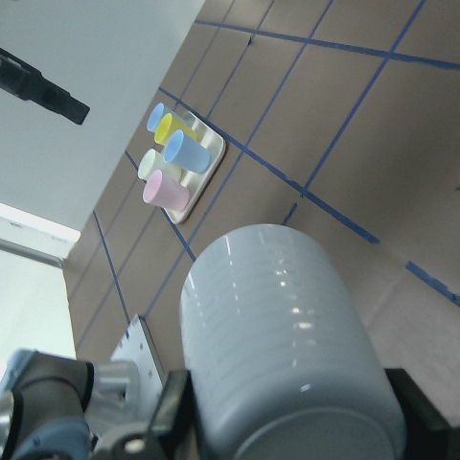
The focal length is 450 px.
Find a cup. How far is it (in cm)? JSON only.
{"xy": [163, 192], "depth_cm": 96.0}
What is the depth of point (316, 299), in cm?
13.7
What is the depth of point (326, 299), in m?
0.139
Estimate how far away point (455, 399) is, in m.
0.427
